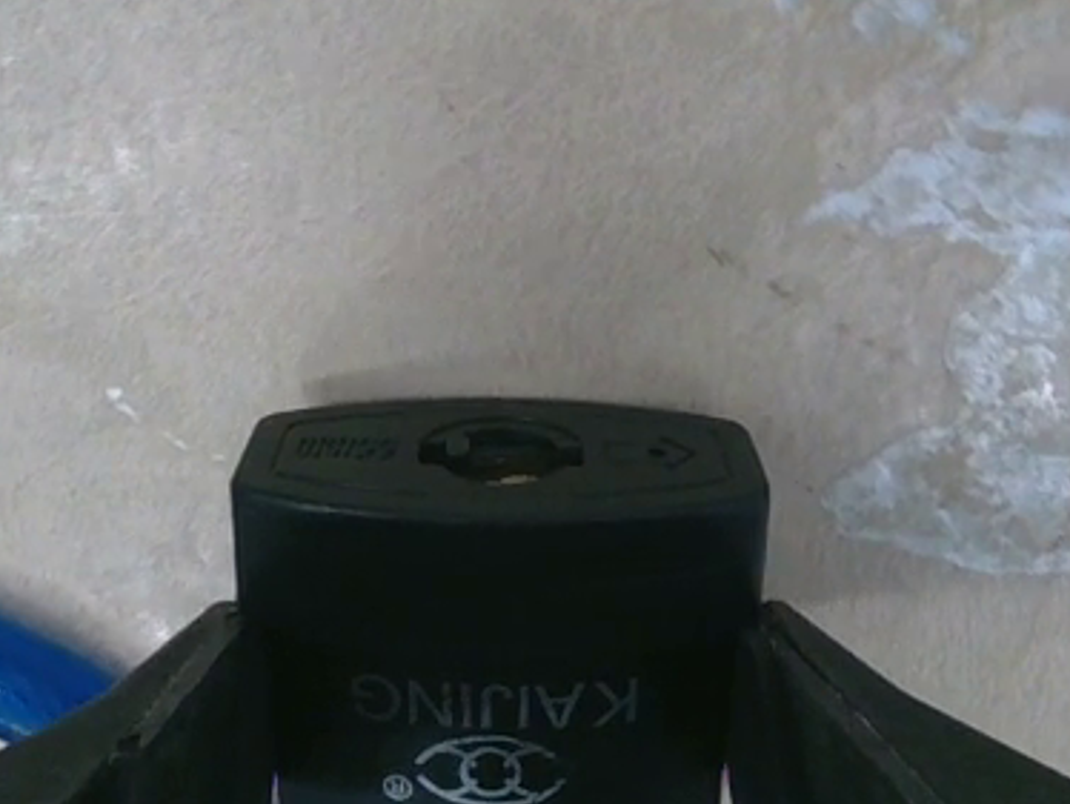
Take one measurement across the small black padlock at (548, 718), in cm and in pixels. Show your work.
Real size: about 4.9 cm
Edge pixels: (276, 718), (725, 718)
Size in pixels = 725 - 276 = 449 px
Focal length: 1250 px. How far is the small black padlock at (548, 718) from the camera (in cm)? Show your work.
Distance = focal length * real size / size in pixels = 1250 * 4.9 / 449 = 13.6 cm
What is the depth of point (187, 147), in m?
0.14
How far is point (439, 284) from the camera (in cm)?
14.7
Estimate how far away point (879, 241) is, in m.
0.14
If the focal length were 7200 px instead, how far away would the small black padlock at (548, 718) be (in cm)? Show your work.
Distance = focal length * real size / size in pixels = 7200 * 4.9 / 449 = 78.6 cm
